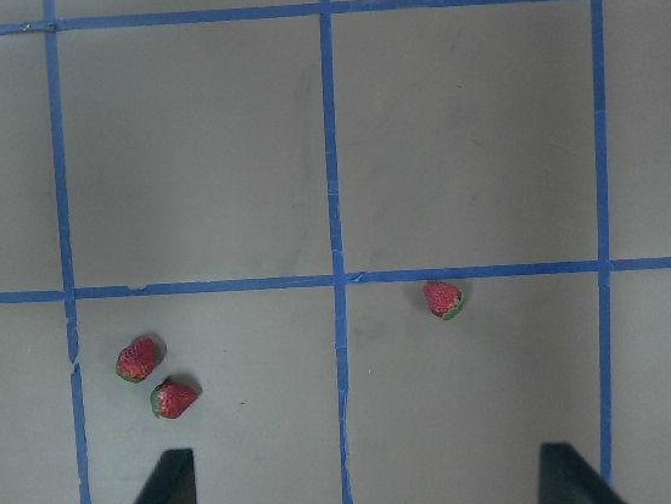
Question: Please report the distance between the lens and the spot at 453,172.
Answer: 488 mm

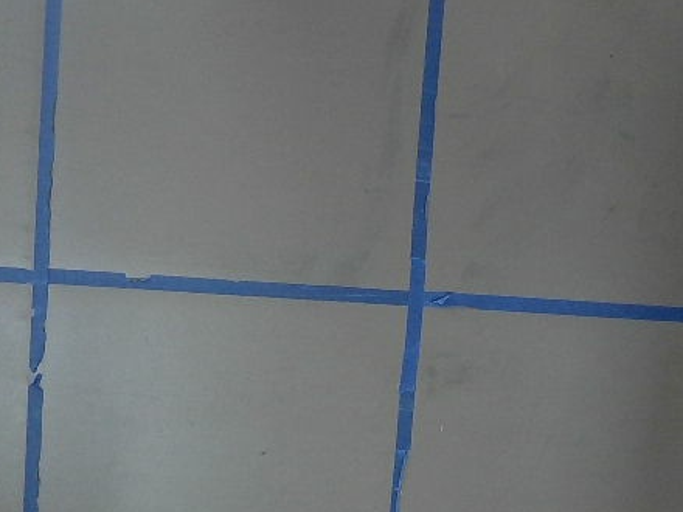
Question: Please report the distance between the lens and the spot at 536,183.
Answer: 462 mm

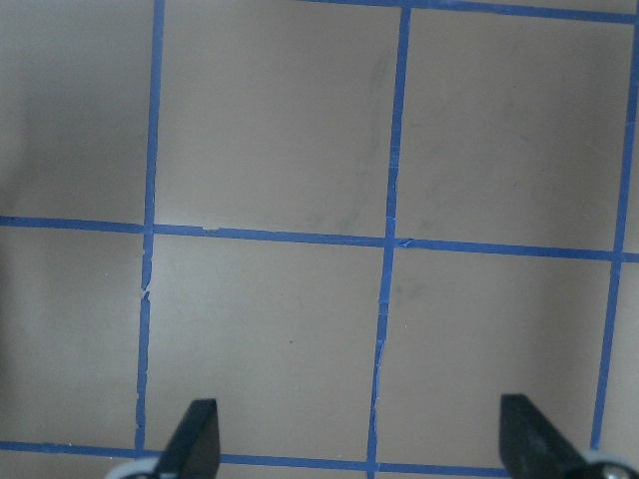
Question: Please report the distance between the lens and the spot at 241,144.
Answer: 450 mm

